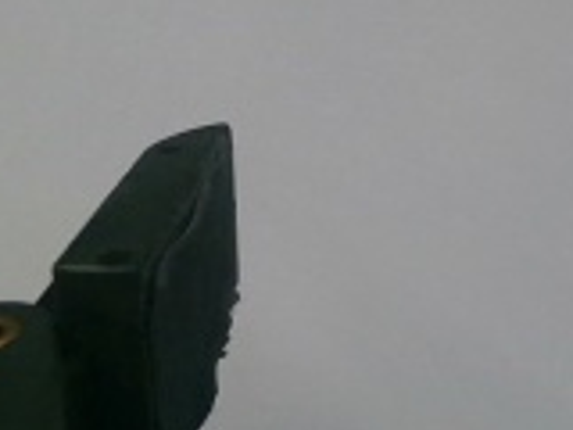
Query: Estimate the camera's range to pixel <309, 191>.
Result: 25.2 cm
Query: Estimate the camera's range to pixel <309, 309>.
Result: 22.2 cm
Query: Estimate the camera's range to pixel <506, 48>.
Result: 31.7 cm
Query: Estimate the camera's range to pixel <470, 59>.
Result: 30.9 cm
